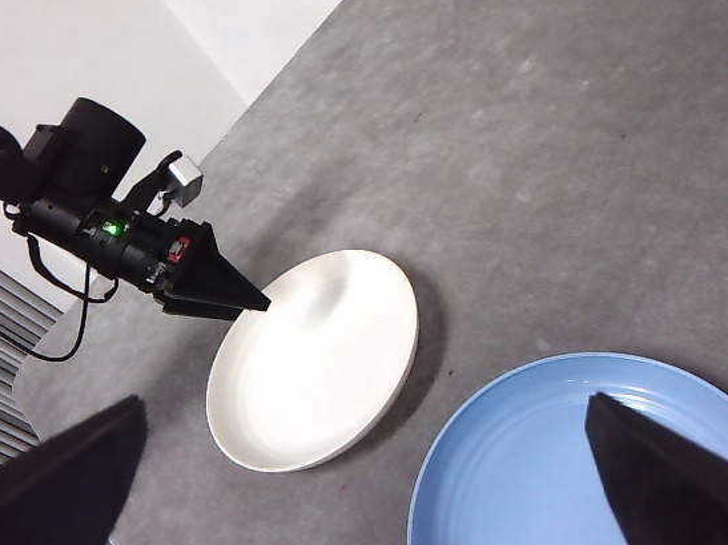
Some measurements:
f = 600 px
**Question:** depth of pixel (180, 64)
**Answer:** Somewhere near 137.3 cm.

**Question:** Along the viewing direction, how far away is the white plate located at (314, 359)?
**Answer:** Roughly 49.7 cm.

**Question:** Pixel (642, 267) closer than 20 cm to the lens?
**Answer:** no

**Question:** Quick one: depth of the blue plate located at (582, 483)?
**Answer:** The camera is 34.0 cm from the blue plate located at (582, 483).

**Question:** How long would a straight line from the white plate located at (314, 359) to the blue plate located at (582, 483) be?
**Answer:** My estimate is 23.2 cm.

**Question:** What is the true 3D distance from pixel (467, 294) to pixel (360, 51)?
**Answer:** Looks like 46.4 cm.

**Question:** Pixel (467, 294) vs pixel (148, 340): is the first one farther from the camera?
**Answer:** no

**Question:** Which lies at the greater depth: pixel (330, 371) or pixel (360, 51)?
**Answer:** Pixel (360, 51), it's more distant.

